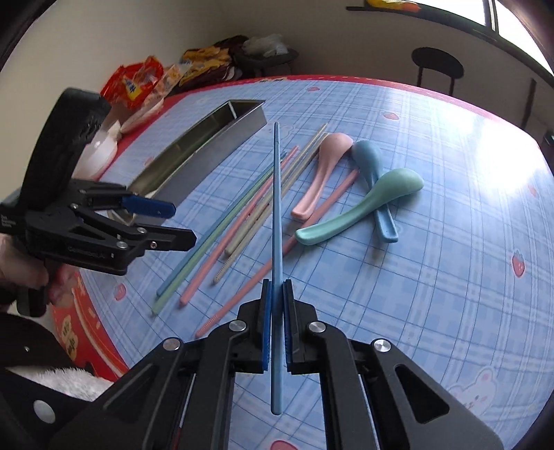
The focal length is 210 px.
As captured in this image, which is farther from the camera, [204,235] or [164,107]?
[164,107]

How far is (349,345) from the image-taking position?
0.064 metres

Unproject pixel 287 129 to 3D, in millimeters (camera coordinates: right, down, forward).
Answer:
(18, -149, 292)

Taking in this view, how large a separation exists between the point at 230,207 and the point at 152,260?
117 millimetres

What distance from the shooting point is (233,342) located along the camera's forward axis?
2.72 inches

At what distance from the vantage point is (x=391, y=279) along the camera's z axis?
149mm

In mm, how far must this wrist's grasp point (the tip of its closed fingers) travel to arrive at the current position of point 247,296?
54

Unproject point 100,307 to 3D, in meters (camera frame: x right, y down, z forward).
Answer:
(-0.246, 0.107, 0.209)

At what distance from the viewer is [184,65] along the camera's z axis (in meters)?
0.729

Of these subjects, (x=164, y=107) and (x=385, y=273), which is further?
(x=164, y=107)

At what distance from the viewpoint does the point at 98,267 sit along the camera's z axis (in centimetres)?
9.2

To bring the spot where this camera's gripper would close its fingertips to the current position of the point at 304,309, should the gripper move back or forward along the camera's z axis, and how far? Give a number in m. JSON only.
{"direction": "back", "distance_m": 0.038}

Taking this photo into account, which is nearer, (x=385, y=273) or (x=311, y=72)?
(x=385, y=273)

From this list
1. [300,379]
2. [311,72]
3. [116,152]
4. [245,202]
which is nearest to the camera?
[300,379]

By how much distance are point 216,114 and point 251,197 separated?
20.3cm

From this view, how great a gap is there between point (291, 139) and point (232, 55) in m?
0.936

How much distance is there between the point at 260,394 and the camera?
126 millimetres

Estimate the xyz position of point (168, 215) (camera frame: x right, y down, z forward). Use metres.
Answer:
(-0.114, -0.016, 0.205)

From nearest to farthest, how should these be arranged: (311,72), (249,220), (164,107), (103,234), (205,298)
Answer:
(103,234) → (205,298) → (249,220) → (164,107) → (311,72)

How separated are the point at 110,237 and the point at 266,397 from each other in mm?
154

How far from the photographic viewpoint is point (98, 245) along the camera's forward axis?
8.9cm

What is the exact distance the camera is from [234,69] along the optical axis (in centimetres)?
77.2

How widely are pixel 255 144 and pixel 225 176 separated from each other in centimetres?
6.8

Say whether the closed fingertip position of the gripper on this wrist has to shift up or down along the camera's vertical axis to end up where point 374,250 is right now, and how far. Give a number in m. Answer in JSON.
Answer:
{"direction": "up", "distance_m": 0.020}

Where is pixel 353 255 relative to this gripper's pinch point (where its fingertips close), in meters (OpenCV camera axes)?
(0.063, -0.016, 0.040)

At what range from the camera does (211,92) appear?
1.725 ft

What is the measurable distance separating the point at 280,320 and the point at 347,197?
0.142 meters
